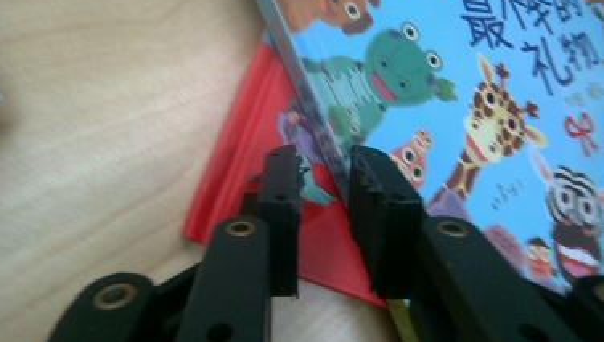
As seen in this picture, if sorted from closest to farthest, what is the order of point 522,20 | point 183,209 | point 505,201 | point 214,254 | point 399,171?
point 214,254 → point 399,171 → point 183,209 → point 505,201 → point 522,20

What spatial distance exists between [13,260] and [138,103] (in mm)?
55

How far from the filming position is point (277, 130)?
0.378ft

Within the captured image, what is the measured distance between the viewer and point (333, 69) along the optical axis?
0.386 ft

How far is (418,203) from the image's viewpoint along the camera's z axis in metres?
0.074

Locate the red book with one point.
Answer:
(246,162)

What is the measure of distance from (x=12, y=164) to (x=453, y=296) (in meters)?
0.113

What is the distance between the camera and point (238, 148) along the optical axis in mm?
109

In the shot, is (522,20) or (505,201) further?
(522,20)

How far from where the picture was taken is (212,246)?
65 mm

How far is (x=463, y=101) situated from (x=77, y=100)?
138 mm

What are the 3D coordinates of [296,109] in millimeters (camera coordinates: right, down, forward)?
(-2, -21, 120)

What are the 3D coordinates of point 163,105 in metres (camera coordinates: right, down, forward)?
(-0.046, -0.022, 0.113)

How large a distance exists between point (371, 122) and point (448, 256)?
0.064m

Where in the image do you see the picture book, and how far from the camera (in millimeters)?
(511,57), 162 millimeters

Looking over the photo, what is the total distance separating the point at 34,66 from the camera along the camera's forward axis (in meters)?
0.099

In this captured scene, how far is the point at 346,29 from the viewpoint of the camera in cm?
12.4

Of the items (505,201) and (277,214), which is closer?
(277,214)

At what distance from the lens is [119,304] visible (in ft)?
0.182
